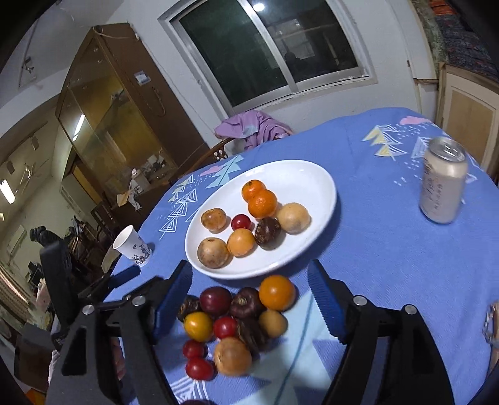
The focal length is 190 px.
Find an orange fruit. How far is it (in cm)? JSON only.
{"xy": [252, 187], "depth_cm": 32.6}
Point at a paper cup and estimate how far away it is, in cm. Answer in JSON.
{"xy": [128, 244], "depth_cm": 35.9}
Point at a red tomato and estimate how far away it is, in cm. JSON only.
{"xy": [193, 349], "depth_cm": 17.4}
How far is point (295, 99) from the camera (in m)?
1.12
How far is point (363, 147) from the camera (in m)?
0.32
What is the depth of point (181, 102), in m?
1.26
